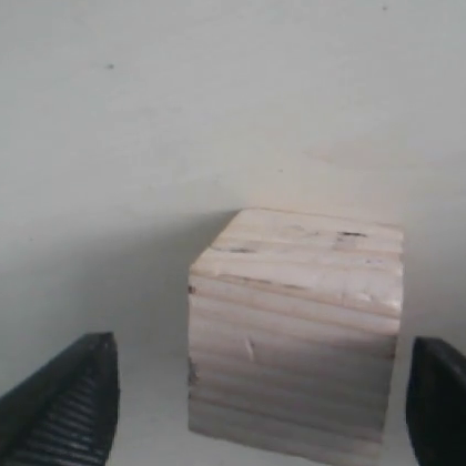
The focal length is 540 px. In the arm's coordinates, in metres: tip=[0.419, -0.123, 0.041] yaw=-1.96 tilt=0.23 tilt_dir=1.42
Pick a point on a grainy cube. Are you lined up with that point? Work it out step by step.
Grainy cube: at (293, 340)
Where the gripper would land: (282, 342)
Gap right in the image ≈ 0.003 m
Gap up in the image ≈ 0.000 m
Image right, in the arm's axes = (cos(yaw), sin(yaw)) = (cos(-1.96), sin(-1.96)) = (-0.379, -0.925)
Image up, in the arm's axes = (-sin(yaw), cos(yaw)) = (0.925, -0.379)
Move = gap right × image right + gap up × image up = 0.003 × (-0.379, -0.925) + 0.000 × (0.925, -0.379) = (-0.001, -0.003) m
Goal = tip + move = (0.419, -0.123) + (-0.001, -0.003) = (0.418, -0.126) m
Distance to move = √((-0.001)² + (-0.003)²) = 0.003 m
Lined up (within 0.02 m)? 0.003 < 0.02, so yes
